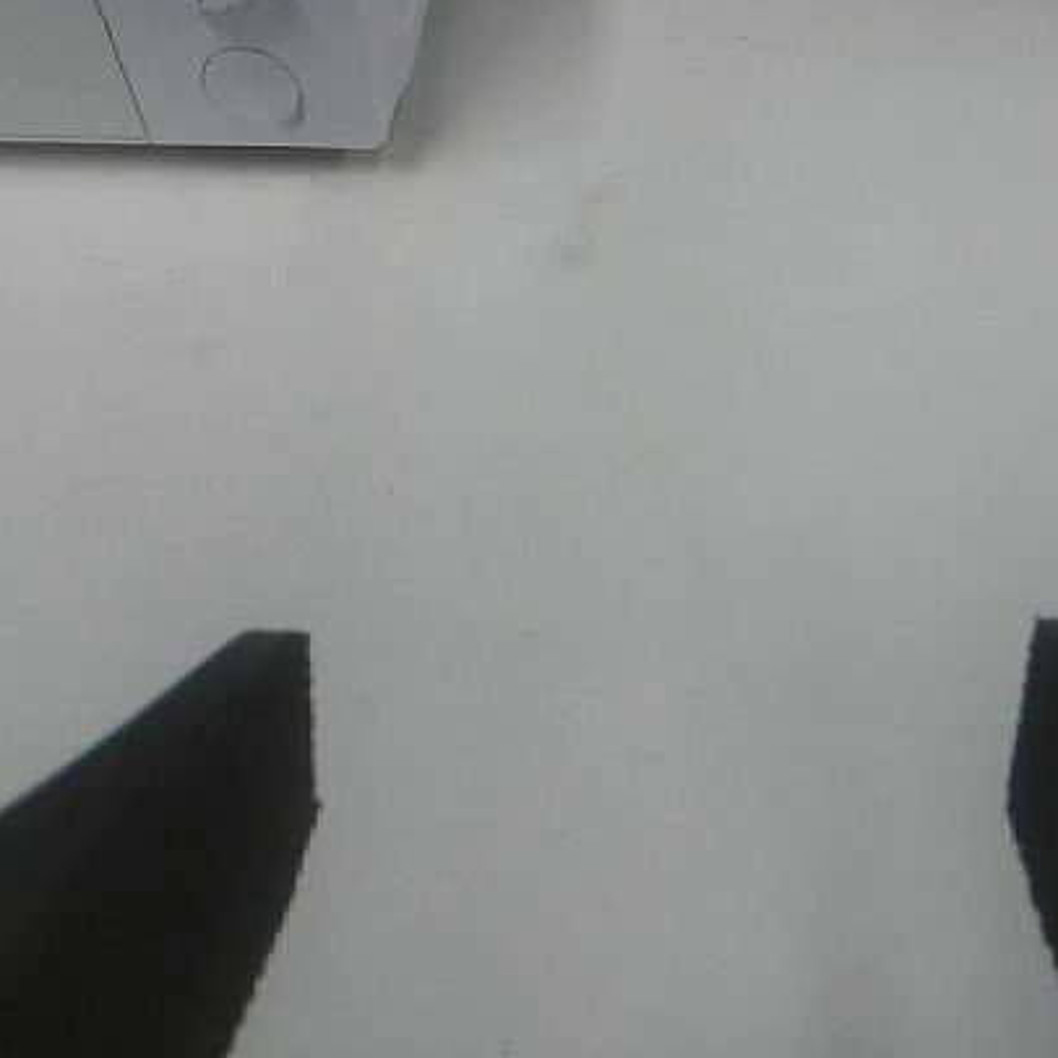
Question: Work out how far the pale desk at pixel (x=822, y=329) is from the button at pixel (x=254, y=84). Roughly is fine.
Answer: 23 centimetres

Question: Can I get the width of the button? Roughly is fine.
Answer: 4 centimetres

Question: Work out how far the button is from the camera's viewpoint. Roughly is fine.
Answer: 49 centimetres

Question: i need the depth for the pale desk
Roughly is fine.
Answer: 48 centimetres

